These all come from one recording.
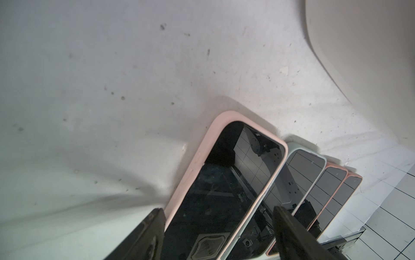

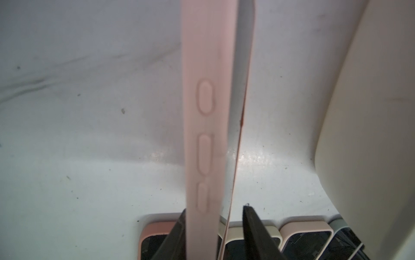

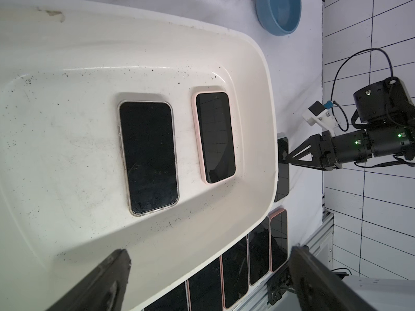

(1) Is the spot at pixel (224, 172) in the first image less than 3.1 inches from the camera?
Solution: No
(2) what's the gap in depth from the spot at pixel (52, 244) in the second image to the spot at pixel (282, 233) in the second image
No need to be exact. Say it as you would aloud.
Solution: Two inches
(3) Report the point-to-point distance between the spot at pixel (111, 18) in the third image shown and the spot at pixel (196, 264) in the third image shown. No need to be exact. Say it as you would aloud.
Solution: Eleven inches
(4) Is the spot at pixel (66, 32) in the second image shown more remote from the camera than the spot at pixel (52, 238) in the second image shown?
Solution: No
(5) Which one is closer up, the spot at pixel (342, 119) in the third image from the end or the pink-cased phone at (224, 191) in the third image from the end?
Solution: The pink-cased phone at (224, 191) in the third image from the end
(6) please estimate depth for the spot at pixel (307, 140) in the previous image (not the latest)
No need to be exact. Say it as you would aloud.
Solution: Five inches
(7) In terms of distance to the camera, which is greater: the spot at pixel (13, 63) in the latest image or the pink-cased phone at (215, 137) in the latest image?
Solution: The pink-cased phone at (215, 137) in the latest image
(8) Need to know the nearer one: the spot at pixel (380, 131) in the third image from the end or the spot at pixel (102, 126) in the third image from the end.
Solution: The spot at pixel (102, 126) in the third image from the end
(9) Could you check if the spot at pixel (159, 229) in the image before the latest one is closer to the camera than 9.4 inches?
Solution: Yes
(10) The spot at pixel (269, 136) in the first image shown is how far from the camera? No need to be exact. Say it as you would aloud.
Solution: Four inches
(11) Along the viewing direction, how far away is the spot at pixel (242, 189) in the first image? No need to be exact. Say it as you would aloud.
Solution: Five inches
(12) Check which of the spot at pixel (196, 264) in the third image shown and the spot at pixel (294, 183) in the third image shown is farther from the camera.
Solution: The spot at pixel (294, 183) in the third image shown
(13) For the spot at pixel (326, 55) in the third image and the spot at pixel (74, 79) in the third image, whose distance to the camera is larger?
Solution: The spot at pixel (326, 55) in the third image
